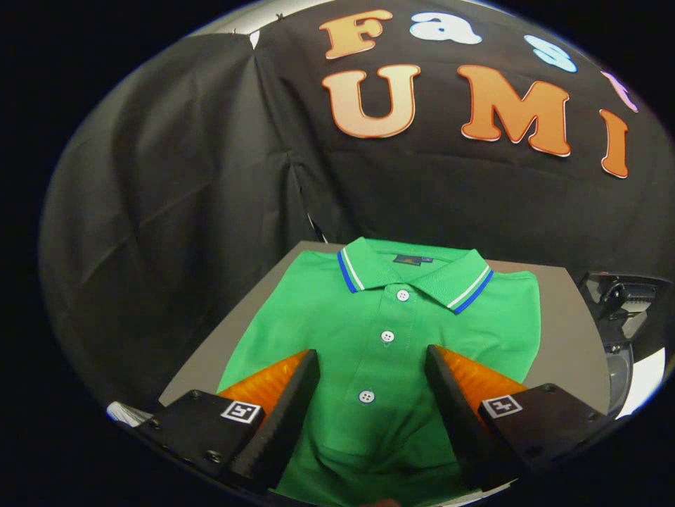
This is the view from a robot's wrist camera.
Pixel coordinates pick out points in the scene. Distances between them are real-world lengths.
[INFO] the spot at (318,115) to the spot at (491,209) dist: 0.756m
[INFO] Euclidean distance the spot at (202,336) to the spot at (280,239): 0.577m
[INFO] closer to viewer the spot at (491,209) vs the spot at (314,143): The spot at (491,209)
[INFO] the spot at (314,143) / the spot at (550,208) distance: 0.932m
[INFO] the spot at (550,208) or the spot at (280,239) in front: The spot at (550,208)
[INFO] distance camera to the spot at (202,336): 0.756m
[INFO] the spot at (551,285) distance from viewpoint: 0.195m
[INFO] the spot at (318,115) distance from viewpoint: 0.740m
